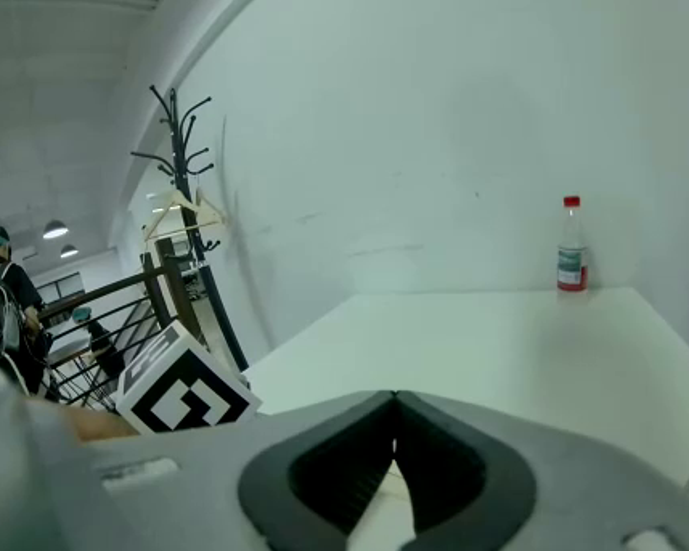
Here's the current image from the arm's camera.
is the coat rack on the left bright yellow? no, the rack is dark, nearly black
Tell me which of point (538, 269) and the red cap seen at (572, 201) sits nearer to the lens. red cap seen at (572, 201)
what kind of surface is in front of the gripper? a plain white tabletop
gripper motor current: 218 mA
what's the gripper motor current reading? 218 mA
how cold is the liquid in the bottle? can't tell temperature from a photo
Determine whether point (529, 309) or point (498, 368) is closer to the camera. point (498, 368)
